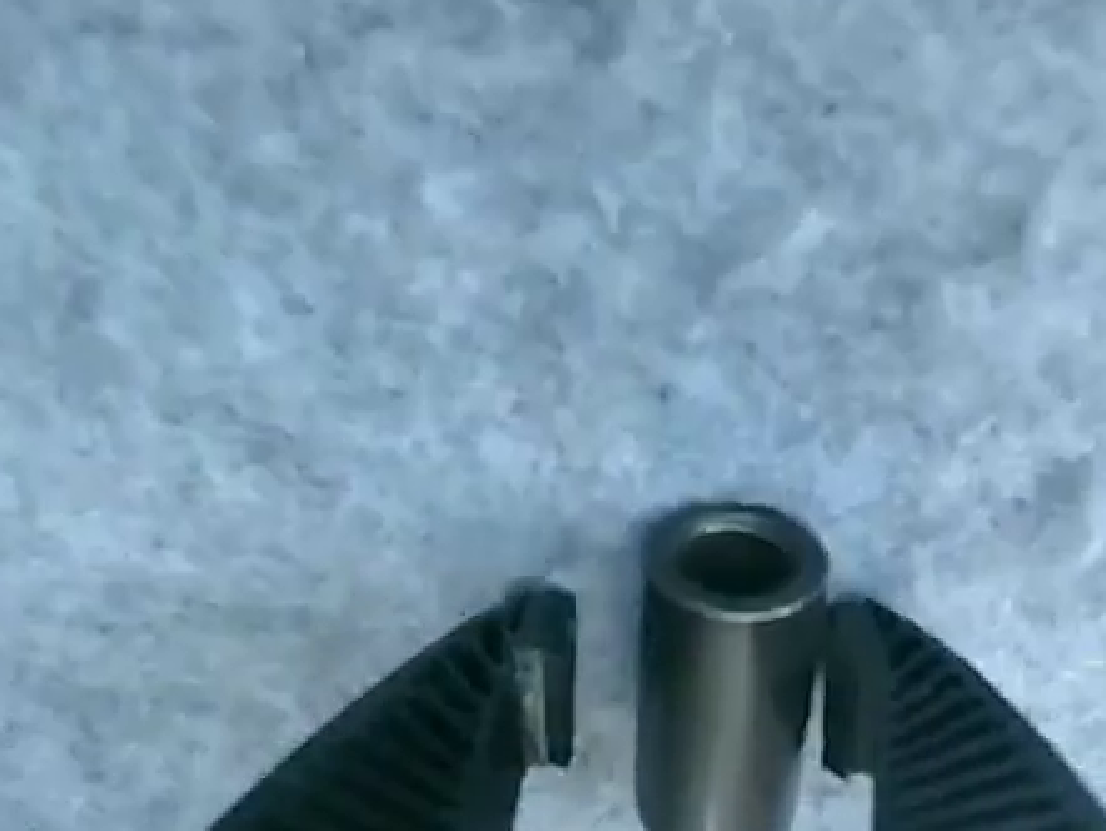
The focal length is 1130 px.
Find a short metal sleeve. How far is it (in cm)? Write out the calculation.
Location: (729, 692)
Edge pixels: (641, 679), (811, 686)
Apparent span = sqrt((811 - 641)**2 + (686 - 679)**2) = 170 px
True span ~ 1.7 cm
Distance from the camera = focal length * true span / apparent span = 1130 * 1.7 / 170 = 11.3 cm
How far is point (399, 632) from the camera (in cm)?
12.9
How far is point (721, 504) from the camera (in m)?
0.120
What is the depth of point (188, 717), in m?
0.137
